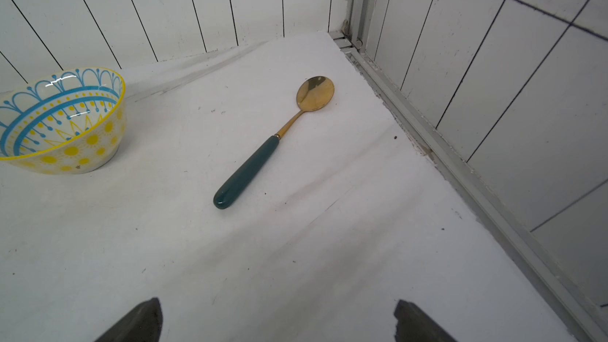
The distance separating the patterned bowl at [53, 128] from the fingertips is 30.0 centimetres.
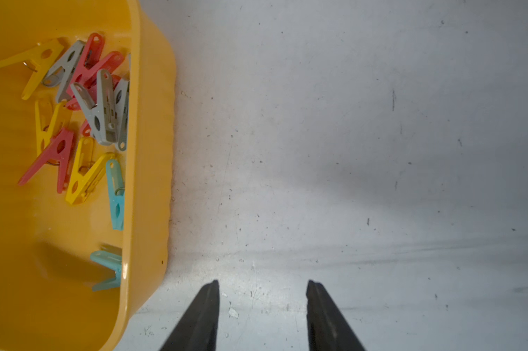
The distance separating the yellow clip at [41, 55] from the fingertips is 26.7 centimetres.
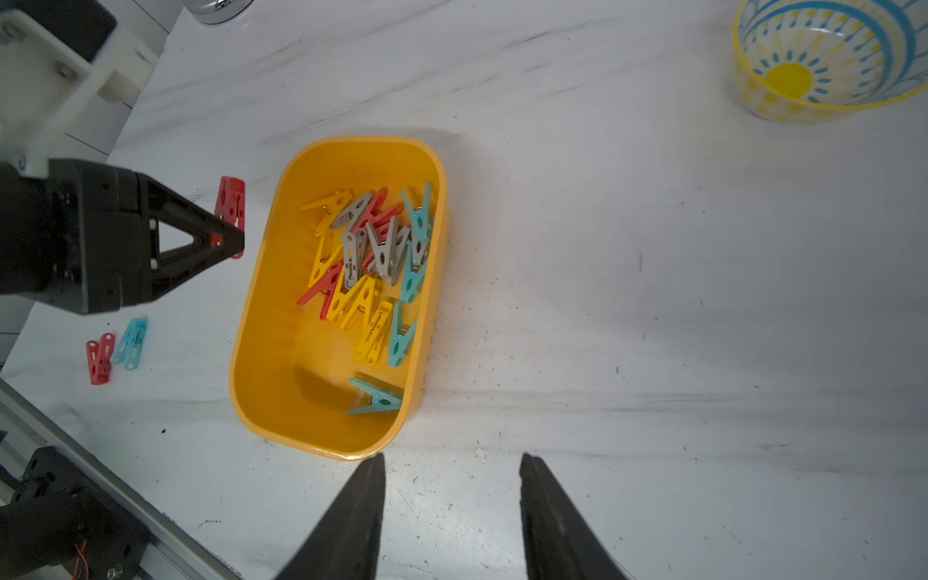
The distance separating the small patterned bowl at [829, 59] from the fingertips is 42.5 centimetres.
